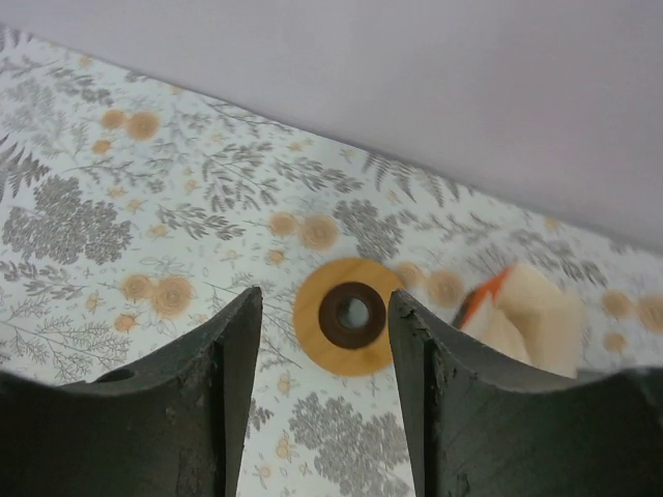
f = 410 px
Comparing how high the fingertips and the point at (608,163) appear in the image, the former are lower.
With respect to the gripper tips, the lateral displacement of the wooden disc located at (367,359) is 4.0 cm right.
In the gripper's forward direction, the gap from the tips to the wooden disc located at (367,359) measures 8.7 cm.
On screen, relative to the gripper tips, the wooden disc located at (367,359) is lower.
